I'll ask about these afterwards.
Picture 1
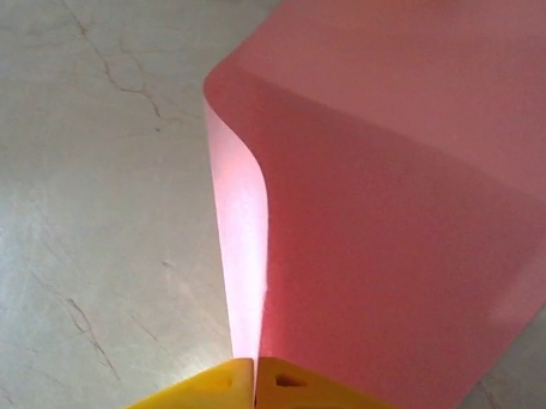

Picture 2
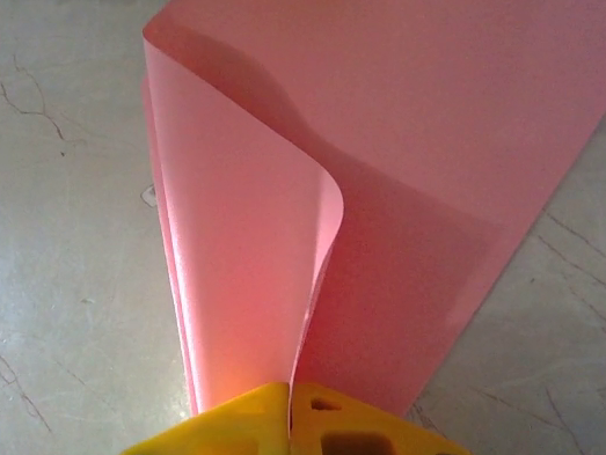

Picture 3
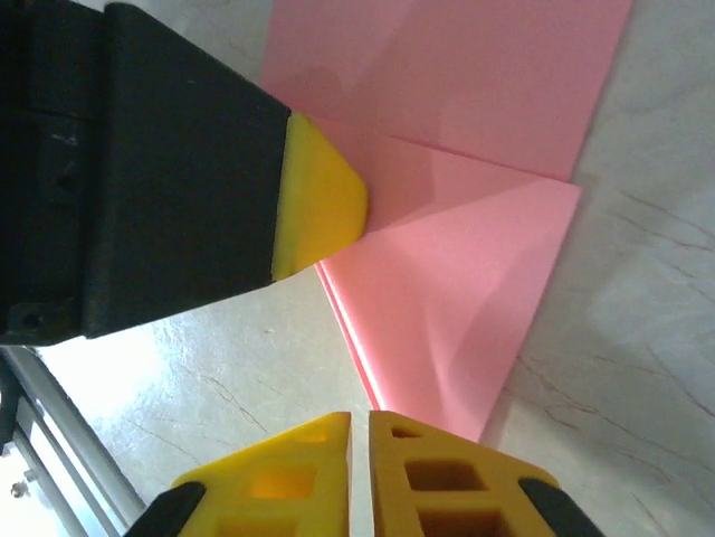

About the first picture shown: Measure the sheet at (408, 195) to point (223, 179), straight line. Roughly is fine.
51 millimetres
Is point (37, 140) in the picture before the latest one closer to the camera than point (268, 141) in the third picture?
no
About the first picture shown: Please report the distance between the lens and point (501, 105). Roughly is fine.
110 millimetres
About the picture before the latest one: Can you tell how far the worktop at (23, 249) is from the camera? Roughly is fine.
127 millimetres
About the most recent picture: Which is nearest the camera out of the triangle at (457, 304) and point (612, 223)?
point (612, 223)
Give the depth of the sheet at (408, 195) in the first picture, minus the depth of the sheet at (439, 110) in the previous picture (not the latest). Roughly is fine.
25 millimetres
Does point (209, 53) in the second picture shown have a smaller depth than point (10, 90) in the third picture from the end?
yes
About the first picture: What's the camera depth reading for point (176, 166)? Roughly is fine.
141 millimetres
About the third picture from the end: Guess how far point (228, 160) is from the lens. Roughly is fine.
135 millimetres
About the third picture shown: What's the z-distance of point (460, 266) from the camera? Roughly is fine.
111 millimetres
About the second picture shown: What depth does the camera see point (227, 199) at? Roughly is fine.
103 millimetres
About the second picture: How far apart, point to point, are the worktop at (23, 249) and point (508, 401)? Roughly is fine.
129 millimetres
